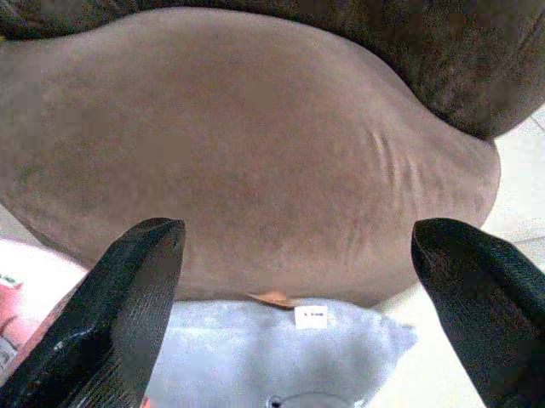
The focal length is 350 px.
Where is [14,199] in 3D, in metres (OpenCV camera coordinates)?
(-0.278, -0.002, 0.380)

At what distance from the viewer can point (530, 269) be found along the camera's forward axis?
0.07 m

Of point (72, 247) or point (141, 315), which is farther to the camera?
point (72, 247)

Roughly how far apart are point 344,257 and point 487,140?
331 millimetres

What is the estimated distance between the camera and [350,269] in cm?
37.6

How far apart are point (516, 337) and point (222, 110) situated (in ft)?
1.33

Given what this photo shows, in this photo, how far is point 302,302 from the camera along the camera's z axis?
13.24 inches

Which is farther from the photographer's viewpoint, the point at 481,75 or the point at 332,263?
the point at 481,75

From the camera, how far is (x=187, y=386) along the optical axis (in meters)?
0.31

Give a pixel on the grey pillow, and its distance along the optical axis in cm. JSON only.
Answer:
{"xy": [281, 358], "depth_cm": 30.8}

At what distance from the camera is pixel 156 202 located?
0.36 m

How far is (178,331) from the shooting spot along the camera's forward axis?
12.53 inches

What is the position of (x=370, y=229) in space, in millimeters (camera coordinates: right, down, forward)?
(115, 33, 385)

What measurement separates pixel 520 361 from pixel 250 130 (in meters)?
0.38

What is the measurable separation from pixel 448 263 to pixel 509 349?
0.92 inches

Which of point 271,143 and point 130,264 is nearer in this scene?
point 130,264

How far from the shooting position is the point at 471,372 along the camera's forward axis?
7.8 centimetres

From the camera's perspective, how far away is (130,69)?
46.4 centimetres
